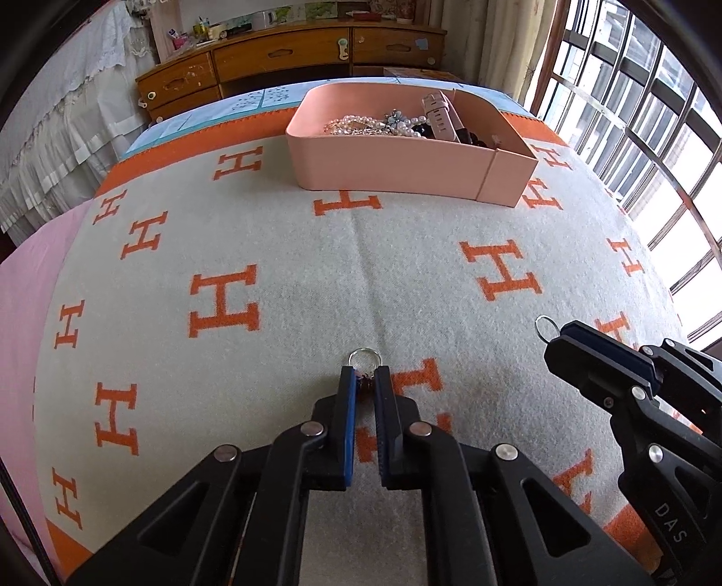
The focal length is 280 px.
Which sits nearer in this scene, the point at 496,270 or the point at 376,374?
the point at 376,374

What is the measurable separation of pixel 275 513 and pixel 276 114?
35.1 cm

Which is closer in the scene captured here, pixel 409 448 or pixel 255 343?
pixel 409 448

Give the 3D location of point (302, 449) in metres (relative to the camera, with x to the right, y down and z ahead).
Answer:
(-0.016, 0.040, 0.069)

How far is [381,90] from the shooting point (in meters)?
0.211

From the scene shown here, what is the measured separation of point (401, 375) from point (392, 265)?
6.3 cm

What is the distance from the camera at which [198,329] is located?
0.455 ft

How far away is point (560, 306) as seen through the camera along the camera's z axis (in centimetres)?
14.6

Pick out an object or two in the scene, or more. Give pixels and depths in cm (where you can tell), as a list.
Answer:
- pink watch strap (440,115): 16.3 cm
- pink tray (397,169): 17.0 cm
- H-patterned blanket (293,280): 15.3 cm
- red-stone ring (363,361)

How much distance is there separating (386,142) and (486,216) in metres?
0.088

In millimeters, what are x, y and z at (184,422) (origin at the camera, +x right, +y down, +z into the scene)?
(-92, 61, 115)

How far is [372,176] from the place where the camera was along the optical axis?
176 millimetres

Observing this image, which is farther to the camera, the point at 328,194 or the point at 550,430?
the point at 328,194

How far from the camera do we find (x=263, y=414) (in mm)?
119

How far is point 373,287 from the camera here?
151 millimetres

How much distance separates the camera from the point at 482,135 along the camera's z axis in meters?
0.211

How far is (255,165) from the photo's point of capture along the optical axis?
208mm

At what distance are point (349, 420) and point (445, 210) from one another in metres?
0.155
